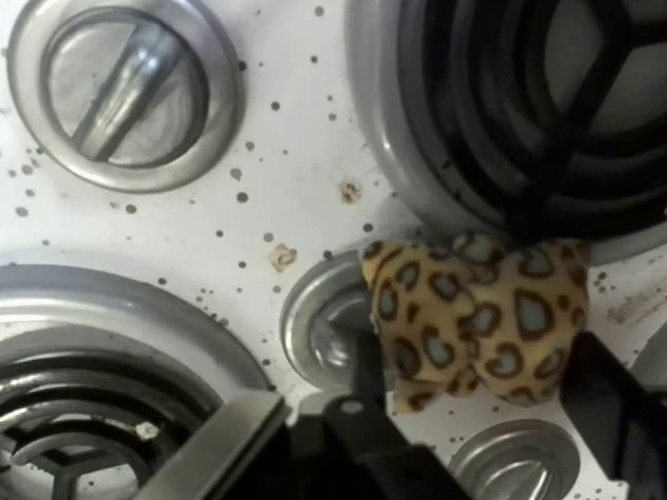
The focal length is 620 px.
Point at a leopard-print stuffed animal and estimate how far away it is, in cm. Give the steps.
Pixel: (478, 304)
Edges: (375, 326), (585, 314)
Apparent size = sqrt((585 - 375)**2 + (326 - 314)**2) = 210 px
Physical size ~ 5.4 cm
Depth = focal length * physical size / apparent size = 620 * 5.4 / 210 = 15.9 cm
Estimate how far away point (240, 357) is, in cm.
19.5
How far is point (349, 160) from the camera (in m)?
0.170
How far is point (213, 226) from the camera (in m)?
0.175
